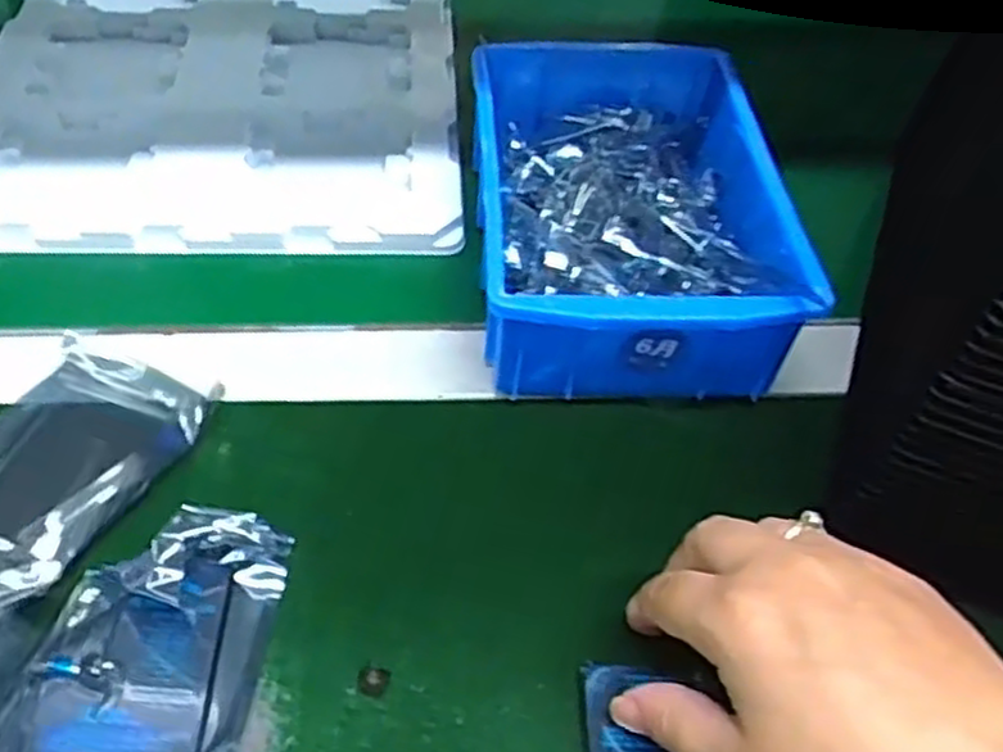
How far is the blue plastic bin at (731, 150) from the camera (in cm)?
42.8
